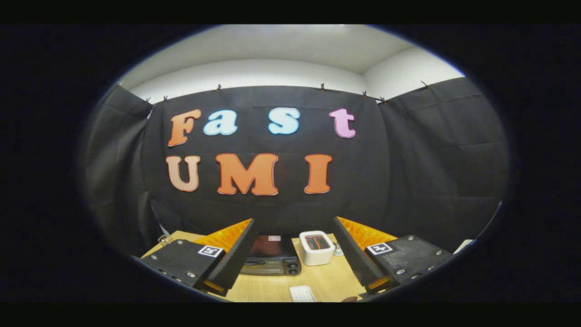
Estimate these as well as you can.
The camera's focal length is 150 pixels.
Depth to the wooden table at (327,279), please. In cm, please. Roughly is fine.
around 45 centimeters

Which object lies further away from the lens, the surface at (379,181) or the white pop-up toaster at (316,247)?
the surface at (379,181)

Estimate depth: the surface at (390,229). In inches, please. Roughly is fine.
around 41 inches

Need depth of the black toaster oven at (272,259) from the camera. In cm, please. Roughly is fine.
around 45 centimeters

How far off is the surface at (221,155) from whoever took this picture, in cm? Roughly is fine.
around 92 centimeters

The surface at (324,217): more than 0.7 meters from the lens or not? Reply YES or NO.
YES

